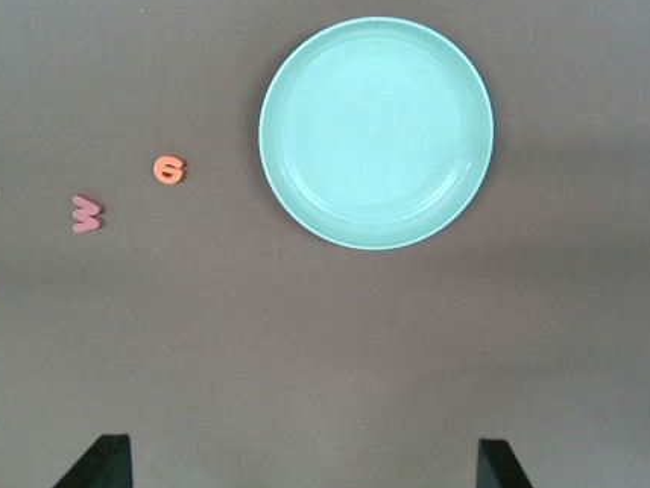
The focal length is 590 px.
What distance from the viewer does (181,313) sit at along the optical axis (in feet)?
1.939

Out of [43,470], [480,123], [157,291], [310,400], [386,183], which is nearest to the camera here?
[480,123]

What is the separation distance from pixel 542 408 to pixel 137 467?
451 mm

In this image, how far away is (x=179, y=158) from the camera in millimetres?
533

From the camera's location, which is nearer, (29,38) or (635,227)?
(29,38)

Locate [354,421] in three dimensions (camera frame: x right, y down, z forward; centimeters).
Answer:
(3.2, 19.2, 63.5)

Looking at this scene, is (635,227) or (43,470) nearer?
(635,227)

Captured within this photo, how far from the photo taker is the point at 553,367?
0.604 m

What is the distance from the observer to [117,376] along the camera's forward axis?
619 millimetres

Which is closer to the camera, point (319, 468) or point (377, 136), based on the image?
point (377, 136)

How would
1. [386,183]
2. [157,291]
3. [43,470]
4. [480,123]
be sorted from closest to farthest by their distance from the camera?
[480,123] < [386,183] < [157,291] < [43,470]

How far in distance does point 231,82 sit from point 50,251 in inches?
9.46

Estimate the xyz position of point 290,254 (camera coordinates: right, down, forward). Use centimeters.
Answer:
(-3.2, 1.0, 56.5)

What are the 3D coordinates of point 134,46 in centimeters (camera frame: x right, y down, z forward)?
(-16.0, -16.7, 49.9)

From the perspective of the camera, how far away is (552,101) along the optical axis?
1.662ft

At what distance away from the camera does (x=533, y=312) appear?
58.1 centimetres

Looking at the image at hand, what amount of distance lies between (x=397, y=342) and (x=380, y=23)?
1.008 ft

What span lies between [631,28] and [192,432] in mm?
581

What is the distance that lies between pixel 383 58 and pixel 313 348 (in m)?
0.291

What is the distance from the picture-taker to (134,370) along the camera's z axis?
61.6cm

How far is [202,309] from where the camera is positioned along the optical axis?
23.17 inches

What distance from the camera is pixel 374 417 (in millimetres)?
631

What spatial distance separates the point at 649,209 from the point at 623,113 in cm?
9.8
